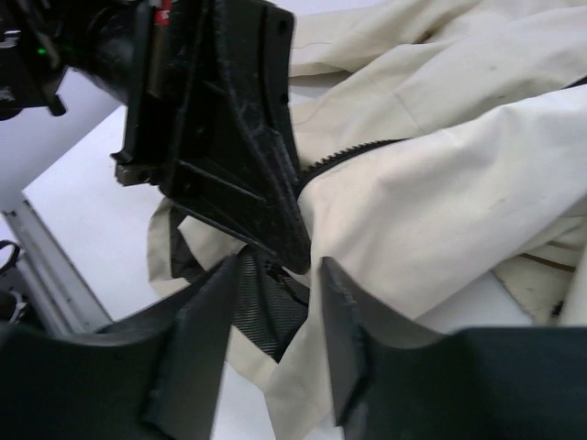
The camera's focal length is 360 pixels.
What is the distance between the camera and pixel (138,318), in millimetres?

82 mm

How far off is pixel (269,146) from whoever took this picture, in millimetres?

157 mm

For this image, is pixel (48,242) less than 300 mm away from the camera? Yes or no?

no

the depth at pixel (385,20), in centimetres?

37.5 cm

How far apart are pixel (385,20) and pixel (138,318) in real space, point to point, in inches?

15.7 in

